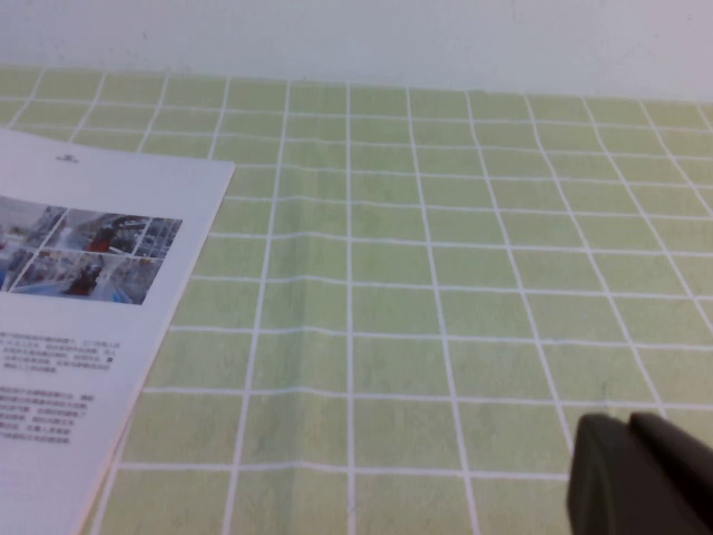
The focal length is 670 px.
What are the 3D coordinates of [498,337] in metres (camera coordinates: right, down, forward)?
(0.076, 0.029, 0.358)

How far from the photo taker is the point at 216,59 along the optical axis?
564mm

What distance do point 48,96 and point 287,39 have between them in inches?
7.54

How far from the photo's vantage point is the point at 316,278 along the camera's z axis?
384 mm

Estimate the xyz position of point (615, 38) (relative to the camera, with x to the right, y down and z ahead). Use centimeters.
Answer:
(21.1, -19.8, 55.3)

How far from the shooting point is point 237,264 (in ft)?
1.273

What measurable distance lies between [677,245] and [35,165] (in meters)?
0.419

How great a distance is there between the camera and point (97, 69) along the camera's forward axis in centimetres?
56.5

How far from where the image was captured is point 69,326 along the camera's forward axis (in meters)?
0.341

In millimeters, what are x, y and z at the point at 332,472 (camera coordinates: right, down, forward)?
(-10, 81, 289)

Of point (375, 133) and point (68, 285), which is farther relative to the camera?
point (375, 133)

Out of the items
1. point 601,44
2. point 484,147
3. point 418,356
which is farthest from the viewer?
point 601,44

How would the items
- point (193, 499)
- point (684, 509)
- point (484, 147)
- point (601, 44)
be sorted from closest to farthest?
point (684, 509)
point (193, 499)
point (484, 147)
point (601, 44)

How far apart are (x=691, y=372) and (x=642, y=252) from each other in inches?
3.93

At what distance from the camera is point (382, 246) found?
41.1 centimetres

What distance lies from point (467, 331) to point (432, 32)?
29.6 cm

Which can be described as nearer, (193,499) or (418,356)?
(193,499)

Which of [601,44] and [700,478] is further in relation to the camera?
[601,44]

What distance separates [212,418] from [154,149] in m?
0.244

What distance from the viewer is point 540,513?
0.923ft

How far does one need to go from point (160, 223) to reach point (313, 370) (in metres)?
0.149

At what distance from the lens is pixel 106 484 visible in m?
0.277

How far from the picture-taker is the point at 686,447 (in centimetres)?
10.0
